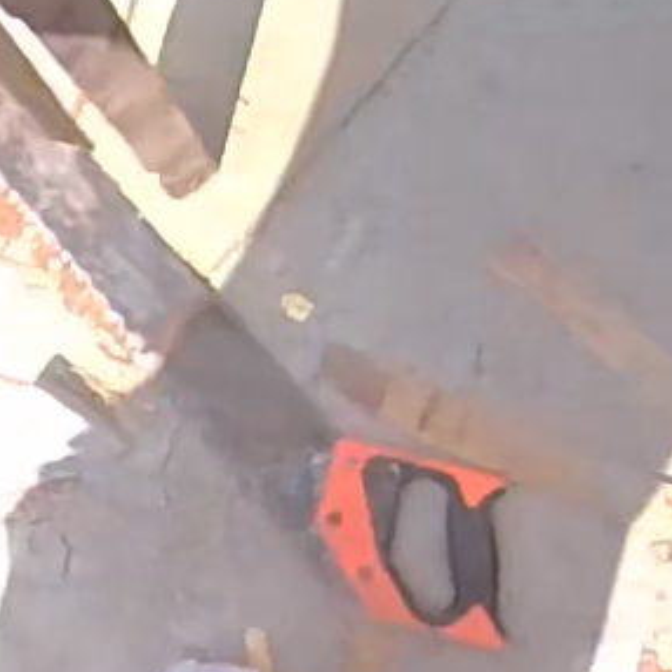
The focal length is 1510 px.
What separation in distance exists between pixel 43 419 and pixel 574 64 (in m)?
0.469

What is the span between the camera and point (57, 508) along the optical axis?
3.580ft

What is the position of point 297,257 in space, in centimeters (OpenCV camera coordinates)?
(-2.9, -5.9, 111.8)

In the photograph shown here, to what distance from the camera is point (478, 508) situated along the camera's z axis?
3.514ft

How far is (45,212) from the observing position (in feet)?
3.667

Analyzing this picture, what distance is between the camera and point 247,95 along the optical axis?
3.717ft

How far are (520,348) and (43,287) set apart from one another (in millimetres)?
352

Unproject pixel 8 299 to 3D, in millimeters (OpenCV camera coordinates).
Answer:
(-240, -27, 1113)

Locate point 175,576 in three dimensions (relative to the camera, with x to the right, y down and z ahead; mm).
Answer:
(-113, 169, 1078)

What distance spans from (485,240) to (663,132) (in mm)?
154

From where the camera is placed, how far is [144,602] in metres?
1.078

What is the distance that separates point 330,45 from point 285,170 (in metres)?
0.101

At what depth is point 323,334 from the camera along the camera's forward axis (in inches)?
43.61

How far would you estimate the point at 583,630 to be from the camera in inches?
42.00

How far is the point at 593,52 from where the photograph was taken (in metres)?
1.109

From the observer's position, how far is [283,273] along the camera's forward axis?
1.118 metres

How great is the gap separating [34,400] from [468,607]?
1.131 feet

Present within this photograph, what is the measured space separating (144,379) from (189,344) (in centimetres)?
4.1
